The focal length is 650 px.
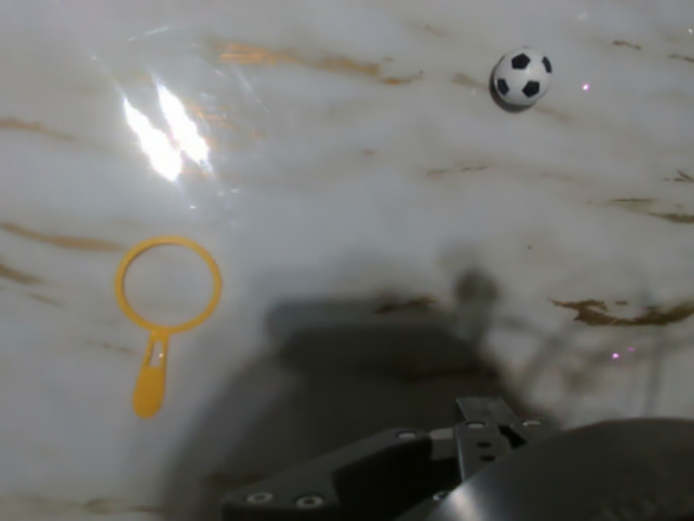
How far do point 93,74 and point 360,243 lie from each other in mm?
185

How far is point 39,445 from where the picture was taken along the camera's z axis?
15.49 inches

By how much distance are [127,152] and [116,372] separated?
0.429 ft

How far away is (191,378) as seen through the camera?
40.5 centimetres

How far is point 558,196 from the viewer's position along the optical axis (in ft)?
1.44

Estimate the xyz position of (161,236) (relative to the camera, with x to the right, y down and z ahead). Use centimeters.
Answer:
(-11.1, -1.4, 39.5)

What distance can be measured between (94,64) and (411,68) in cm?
18.8

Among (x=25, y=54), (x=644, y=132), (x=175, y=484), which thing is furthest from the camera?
(x=644, y=132)

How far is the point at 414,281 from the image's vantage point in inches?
16.71

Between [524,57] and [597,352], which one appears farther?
[597,352]

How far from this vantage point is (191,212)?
1.304 ft

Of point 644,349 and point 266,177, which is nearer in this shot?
point 266,177

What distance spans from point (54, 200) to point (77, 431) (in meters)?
0.14

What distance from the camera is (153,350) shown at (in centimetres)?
40.0

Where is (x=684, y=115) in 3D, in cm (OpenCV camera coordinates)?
(23.4, -10.1, 44.8)

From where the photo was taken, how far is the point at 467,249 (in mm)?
429

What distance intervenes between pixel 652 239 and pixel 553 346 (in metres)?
0.10

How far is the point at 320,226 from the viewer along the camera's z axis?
0.41 m

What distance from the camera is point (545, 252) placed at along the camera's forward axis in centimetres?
44.0

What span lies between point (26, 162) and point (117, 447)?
6.91 inches

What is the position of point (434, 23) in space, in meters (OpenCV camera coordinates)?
(0.056, -0.150, 0.414)

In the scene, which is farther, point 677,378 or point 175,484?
point 677,378

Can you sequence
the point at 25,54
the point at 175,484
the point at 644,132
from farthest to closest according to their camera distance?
the point at 644,132 → the point at 175,484 → the point at 25,54
